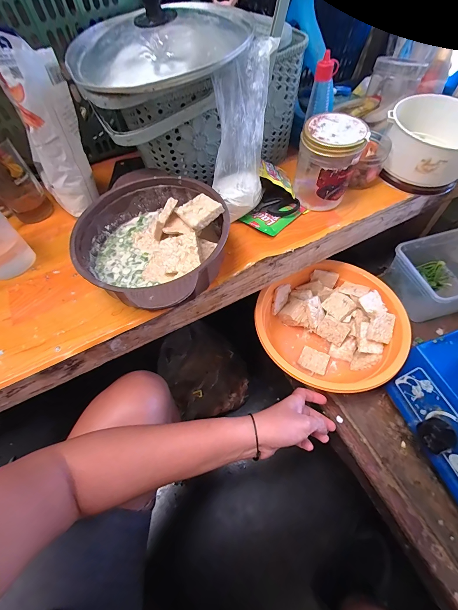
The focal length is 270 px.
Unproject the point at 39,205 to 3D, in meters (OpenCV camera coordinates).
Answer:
(-0.357, -0.188, 0.508)

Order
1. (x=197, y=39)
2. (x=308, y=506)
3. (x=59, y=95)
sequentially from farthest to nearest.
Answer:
(x=308, y=506)
(x=59, y=95)
(x=197, y=39)

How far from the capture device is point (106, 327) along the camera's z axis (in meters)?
0.372

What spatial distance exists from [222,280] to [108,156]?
45.2 centimetres

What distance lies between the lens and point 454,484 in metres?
0.407

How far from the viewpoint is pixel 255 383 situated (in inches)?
35.15

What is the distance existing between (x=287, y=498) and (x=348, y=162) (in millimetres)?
844

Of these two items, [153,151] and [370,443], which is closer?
[153,151]

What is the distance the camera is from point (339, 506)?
0.722m

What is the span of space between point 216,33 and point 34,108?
249 mm

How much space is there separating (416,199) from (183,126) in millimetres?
437

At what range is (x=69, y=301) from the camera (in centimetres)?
39.8

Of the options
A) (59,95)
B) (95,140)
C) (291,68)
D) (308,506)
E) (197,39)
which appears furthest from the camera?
(308,506)

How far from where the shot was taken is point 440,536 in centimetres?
40.3

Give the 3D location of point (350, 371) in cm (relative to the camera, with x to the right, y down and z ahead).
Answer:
(24.1, 13.1, 53.2)

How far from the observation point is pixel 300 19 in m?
0.436

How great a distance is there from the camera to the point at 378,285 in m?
0.532

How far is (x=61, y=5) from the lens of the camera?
385 mm

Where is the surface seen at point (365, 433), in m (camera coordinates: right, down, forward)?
(0.246, 0.232, 0.486)

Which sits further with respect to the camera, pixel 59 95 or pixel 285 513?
pixel 285 513

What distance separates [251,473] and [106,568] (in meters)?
0.504

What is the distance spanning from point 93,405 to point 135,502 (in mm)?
151

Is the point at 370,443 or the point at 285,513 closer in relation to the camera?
the point at 370,443
